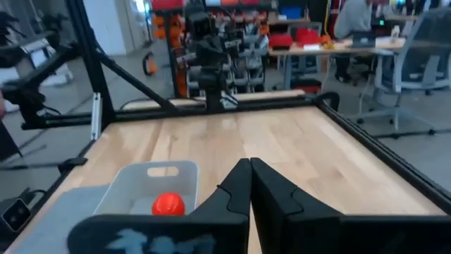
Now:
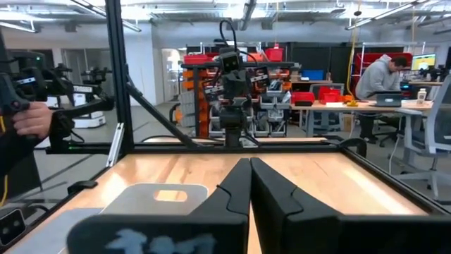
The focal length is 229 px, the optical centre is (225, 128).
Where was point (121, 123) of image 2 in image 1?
[97, 93]
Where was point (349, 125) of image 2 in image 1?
[325, 66]
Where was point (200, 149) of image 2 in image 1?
[182, 114]
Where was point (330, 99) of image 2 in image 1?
[307, 41]
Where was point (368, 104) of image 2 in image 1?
[344, 44]
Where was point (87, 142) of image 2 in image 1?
[64, 114]
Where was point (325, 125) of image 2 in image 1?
[303, 68]
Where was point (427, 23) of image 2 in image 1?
out of view
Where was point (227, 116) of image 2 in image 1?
[204, 77]
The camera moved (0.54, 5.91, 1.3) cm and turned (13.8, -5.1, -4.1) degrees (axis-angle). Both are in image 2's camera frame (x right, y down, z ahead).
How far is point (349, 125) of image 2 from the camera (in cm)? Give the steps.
In image 1: (325, 66)
Lens distortion: small
Without the rotation = (325, 66) rotated by (-13.8, 5.1, 4.1) degrees = (349, 129)
Disparity in y = 129 − 125 = 4 px, too small to triangulate
Depth by eye ≈ 337.3 cm
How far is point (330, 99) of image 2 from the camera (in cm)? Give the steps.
In image 1: (307, 41)
Lens distortion: small
Without the rotation = (307, 41) rotated by (-13.8, 5.1, 4.1) degrees = (329, 104)
Disparity in y = 104 − 99 = 5 px, too small to triangulate
Depth by eye ≈ 280.5 cm
